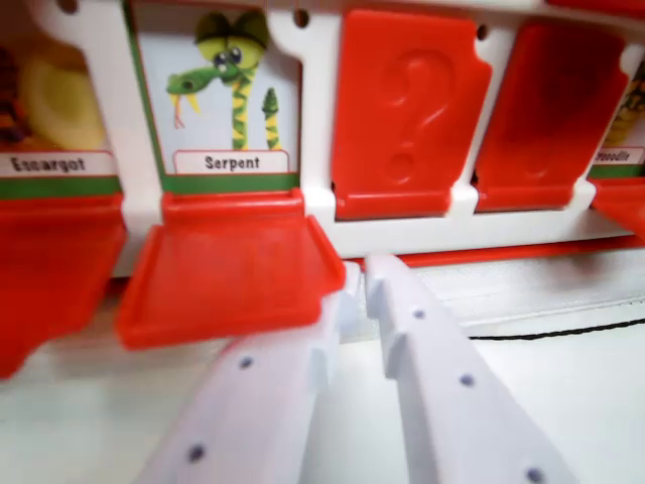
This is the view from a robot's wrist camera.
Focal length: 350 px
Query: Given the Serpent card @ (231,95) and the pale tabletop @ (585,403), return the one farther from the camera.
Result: the pale tabletop
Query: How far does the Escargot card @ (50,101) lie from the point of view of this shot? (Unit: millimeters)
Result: about 57 millimeters
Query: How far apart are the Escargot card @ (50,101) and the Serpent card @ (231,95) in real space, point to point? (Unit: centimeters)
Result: about 2.9 centimeters
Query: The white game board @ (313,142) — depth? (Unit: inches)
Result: about 2.5 inches
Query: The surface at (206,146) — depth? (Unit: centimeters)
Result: about 6.5 centimeters
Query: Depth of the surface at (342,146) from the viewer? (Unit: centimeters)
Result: about 6.4 centimeters
